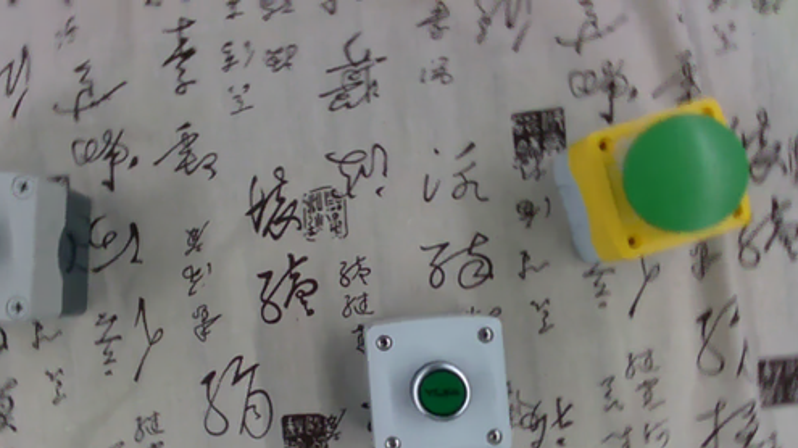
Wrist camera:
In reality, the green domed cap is 2.3 inches wide.
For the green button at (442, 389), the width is 1.0 inches.
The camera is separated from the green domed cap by 13.8 inches.
